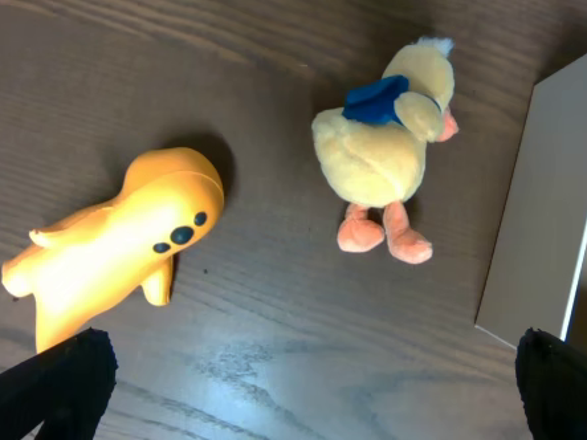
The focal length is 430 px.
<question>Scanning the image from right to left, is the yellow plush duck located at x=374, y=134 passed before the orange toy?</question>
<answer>yes</answer>
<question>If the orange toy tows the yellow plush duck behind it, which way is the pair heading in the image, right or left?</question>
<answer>left</answer>
